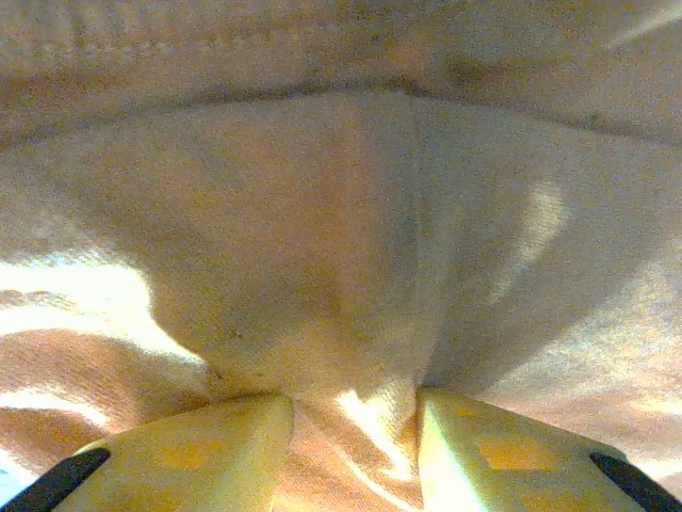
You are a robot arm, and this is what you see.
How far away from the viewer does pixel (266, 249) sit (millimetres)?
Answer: 72 mm
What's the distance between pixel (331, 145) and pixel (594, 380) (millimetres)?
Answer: 80 mm
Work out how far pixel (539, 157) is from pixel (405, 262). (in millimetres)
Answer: 32 mm
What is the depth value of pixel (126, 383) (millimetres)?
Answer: 79 mm
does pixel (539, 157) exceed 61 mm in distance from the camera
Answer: yes
